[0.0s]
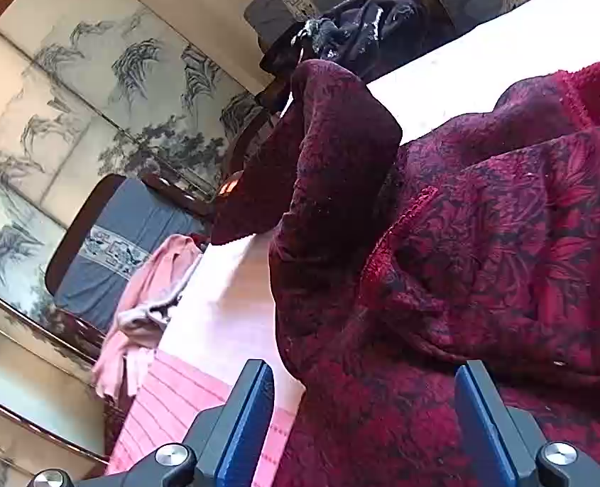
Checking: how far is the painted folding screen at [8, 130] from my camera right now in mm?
1527 mm

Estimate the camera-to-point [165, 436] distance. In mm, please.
387 mm

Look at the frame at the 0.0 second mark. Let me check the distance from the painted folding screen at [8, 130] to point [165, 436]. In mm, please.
1741 mm

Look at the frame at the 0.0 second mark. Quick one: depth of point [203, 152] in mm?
1899 mm

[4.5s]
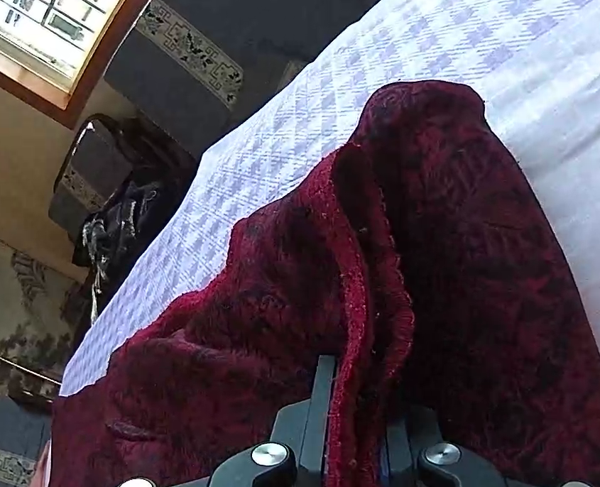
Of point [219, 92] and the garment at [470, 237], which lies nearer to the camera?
the garment at [470, 237]

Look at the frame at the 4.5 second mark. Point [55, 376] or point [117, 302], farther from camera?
point [55, 376]

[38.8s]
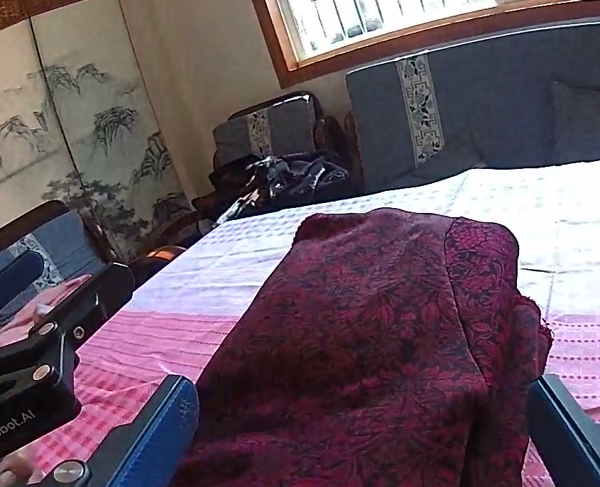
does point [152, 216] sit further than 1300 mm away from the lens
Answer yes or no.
yes

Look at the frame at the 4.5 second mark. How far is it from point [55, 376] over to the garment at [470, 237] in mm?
2120 mm

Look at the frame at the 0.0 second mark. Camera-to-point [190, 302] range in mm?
536 mm

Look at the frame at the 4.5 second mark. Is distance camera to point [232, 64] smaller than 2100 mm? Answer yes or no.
yes

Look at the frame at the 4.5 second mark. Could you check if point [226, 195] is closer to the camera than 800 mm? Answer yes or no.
yes

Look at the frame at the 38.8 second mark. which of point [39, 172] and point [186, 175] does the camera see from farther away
point [186, 175]

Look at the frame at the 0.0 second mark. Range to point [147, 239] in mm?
1464 mm

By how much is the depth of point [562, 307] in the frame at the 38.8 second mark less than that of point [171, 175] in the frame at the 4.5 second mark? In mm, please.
808 mm

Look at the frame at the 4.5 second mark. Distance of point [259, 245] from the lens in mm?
133 mm

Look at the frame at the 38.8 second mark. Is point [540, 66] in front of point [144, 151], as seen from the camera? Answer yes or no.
yes

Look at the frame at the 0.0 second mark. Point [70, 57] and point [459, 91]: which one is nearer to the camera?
point [459, 91]

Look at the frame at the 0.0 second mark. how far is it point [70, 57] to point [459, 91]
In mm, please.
1817 mm

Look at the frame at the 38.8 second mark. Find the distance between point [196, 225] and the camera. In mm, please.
1900 mm

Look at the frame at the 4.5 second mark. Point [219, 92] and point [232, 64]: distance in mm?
98 mm

